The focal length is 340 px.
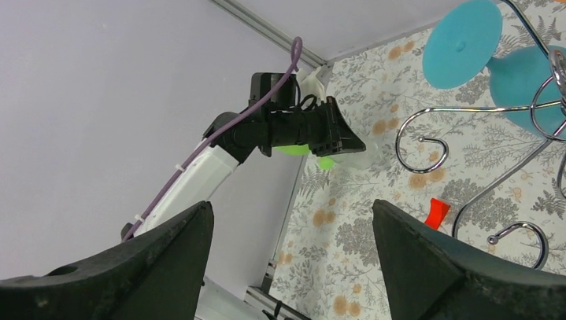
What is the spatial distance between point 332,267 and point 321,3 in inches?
24.98

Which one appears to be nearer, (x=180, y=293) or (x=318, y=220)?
(x=180, y=293)

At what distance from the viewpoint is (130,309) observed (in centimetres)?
7.7

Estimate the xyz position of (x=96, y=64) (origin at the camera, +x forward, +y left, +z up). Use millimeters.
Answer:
(782, 422, 215)

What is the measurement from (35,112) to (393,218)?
83.0cm

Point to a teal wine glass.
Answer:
(460, 43)

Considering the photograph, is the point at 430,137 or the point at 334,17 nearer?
the point at 430,137

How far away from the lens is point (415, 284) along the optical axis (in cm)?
9.6

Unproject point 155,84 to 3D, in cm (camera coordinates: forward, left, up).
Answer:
(85.0, 31.3, 18.6)

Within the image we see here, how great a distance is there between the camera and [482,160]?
566mm

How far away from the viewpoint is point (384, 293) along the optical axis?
2.050ft

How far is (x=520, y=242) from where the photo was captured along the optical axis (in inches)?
18.80

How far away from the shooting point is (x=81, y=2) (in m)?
0.765

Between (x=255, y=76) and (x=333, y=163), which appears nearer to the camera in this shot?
(x=255, y=76)

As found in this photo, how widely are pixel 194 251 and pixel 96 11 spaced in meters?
0.848

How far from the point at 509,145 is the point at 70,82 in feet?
2.864

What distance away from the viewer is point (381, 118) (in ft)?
2.607

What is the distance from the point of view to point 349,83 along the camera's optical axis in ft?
3.090
